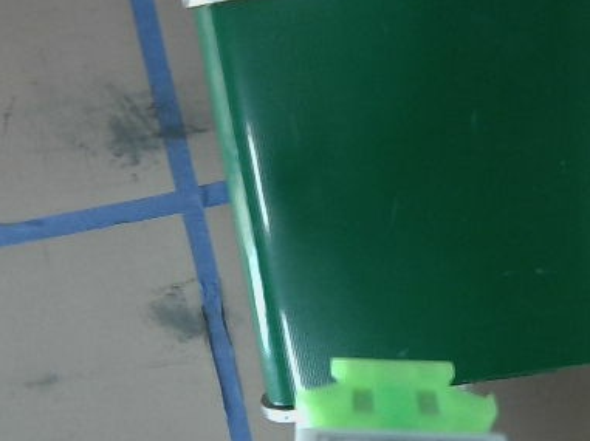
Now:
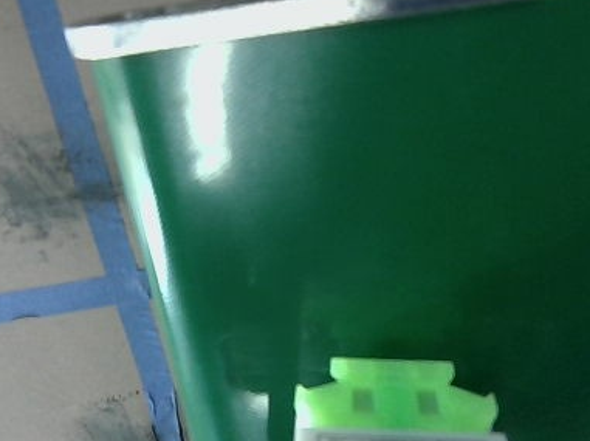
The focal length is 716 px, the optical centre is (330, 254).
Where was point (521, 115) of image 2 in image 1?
[425, 34]
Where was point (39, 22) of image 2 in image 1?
[143, 20]
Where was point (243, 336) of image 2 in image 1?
[275, 172]
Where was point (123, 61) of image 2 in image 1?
[213, 7]
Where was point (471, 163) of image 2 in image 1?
[400, 62]
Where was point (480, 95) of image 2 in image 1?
[403, 23]
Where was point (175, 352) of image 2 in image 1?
[234, 185]
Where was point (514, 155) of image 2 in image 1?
[424, 57]
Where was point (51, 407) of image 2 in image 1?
[132, 293]
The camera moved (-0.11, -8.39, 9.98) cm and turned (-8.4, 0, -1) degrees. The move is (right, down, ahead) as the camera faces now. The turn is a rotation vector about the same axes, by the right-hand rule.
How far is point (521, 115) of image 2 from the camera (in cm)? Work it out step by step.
Same point in image 1: (425, 34)
Lens distortion: small
Corrected for the turn = (425, 34) rotated by (8.4, 0, 1) degrees = (436, -85)
Shift in y = -85 - 115 = -200 px
Pixels from centre = -85 - 254 = -339 px
Depth = (focal length * move down - pixels from centre * move ahead) / shift = (716 * (-8.39) - (-339) * 9.98) / (-200) = (-6007.24 - (-3383.22)) / (-200) = -2624.02 / (-200) = 13.1 cm
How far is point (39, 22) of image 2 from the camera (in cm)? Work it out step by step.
Same point in image 1: (143, 20)
Lens distortion: small
Corrected for the turn = (143, 20) rotated by (8.4, 0, 1) degrees = (137, -106)
Shift in y = -106 - 22 = -128 px
Pixels from centre = -106 - 254 = -360 px
Depth = (focal length * move down - pixels from centre * move ahead) / shift = (716 * (-8.39) - (-360) * 9.98) / (-128) = (-6007.24 - (-3592.8)) / (-128) = -2414.44 / (-128) = 18.9 cm
